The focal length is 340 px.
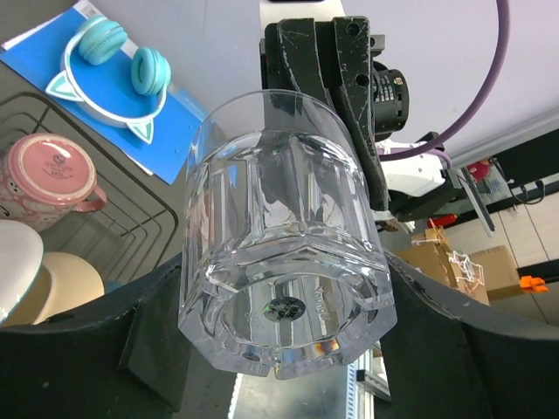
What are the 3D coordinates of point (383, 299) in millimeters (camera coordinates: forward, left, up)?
(95, -28, -25)

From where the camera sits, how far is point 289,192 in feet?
0.33

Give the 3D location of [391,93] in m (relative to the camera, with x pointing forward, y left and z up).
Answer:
(0.292, -0.092, 0.100)

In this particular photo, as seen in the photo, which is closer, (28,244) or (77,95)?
(28,244)

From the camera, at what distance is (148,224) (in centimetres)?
59.2

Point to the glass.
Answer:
[283,253]

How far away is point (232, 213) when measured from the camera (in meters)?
0.10

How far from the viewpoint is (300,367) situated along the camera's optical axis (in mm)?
106

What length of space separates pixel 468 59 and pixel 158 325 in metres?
0.76

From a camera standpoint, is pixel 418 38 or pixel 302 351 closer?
pixel 302 351

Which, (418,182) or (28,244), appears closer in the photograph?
(28,244)

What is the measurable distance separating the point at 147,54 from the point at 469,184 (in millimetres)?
911

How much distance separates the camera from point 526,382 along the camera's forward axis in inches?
2.12

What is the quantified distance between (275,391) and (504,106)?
0.76m

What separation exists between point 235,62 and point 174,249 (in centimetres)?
41.6

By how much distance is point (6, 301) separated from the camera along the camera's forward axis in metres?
0.26

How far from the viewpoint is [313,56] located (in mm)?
190

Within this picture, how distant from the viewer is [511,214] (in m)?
3.91
